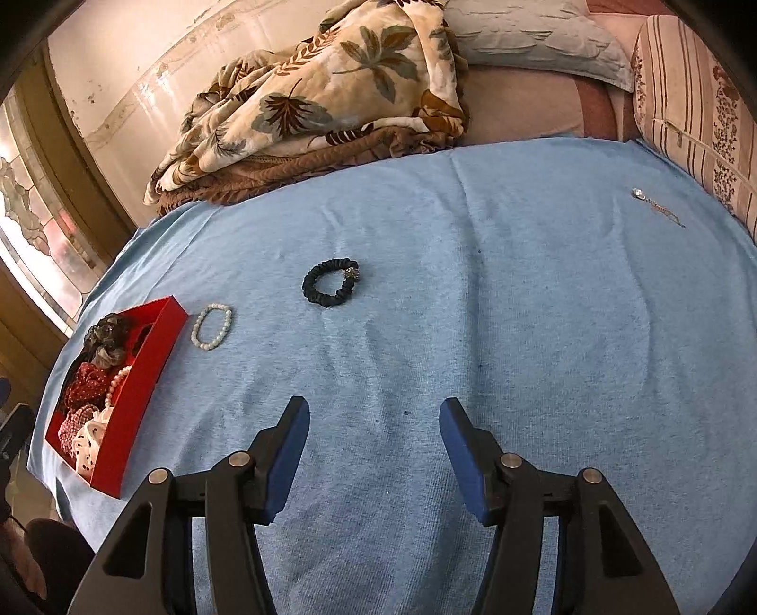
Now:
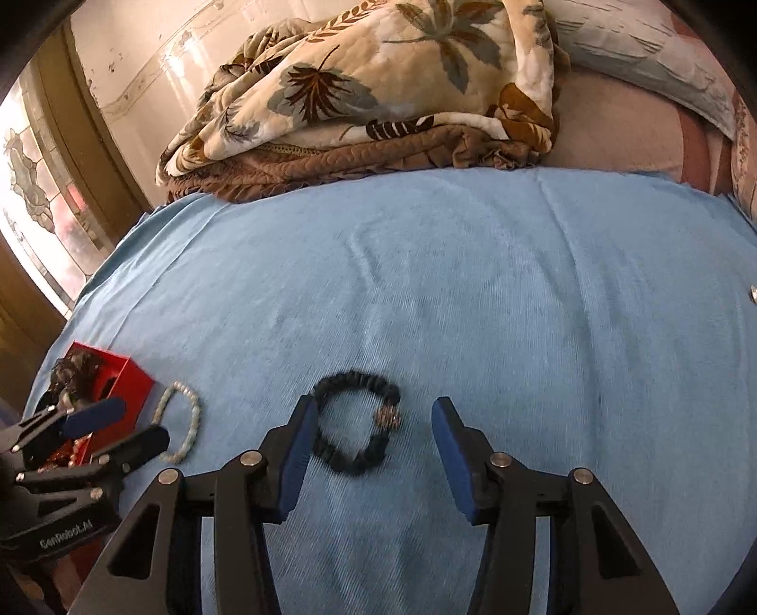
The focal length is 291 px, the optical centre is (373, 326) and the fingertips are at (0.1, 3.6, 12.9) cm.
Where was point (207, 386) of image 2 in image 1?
[235, 300]
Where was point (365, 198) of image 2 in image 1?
[329, 186]
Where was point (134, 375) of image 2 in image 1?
[173, 310]
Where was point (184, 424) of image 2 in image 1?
[219, 324]
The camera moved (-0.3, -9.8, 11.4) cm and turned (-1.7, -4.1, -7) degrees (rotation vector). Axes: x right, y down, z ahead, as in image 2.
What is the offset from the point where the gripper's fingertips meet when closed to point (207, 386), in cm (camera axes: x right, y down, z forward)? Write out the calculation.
In image 1: (235, 300)
Lens distortion: too large to triangulate
Estimated depth ≈ 18.8 cm
Right of the camera ≈ -12.3 cm
Down from the camera ≈ 4.5 cm
Offset = (right, down, depth) - fingertips = (-12.3, 4.5, 18.8) - (0.1, 3.6, 12.9) = (-12.4, 0.9, 5.9) cm
Between the fingers? no
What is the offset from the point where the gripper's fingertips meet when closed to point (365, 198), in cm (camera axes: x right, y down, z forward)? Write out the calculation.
In image 1: (329, 186)
Lens distortion: too large to triangulate
Estimated depth ≈ 30.8 cm
Right of the camera ≈ -0.9 cm
Down from the camera ≈ -14.5 cm
Offset = (right, down, depth) - fingertips = (-0.9, -14.5, 30.8) - (0.1, 3.6, 12.9) = (-1.0, -18.1, 17.9) cm
Between the fingers? no
